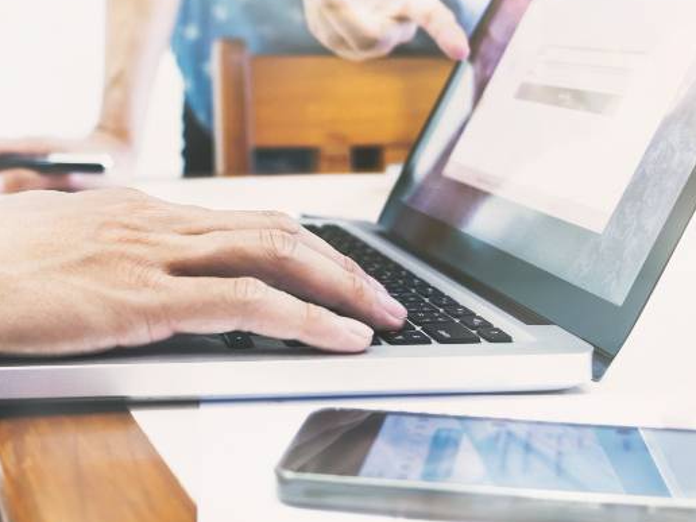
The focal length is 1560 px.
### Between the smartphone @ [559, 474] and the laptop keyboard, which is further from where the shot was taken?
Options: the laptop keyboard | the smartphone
the laptop keyboard

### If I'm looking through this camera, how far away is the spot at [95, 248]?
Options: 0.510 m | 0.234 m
0.510 m

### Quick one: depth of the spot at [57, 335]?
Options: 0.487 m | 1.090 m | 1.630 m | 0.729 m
0.487 m

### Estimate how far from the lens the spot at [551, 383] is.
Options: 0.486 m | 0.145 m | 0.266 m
0.486 m

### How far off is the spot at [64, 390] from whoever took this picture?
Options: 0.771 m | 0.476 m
0.476 m

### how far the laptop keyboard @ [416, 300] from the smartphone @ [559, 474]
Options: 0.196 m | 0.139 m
0.139 m

